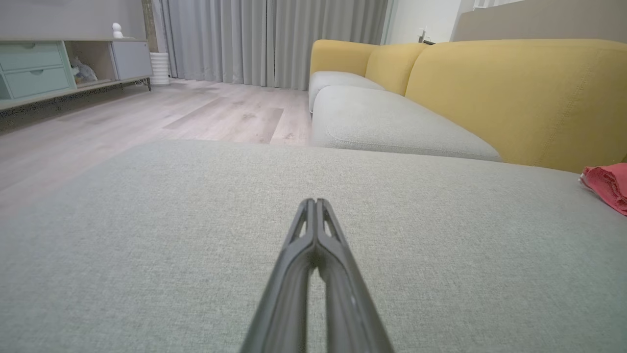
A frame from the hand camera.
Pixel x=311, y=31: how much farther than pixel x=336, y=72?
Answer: about 75 cm
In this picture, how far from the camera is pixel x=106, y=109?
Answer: about 179 cm
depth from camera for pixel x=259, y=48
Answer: about 325 cm
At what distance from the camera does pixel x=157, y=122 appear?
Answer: about 163 cm
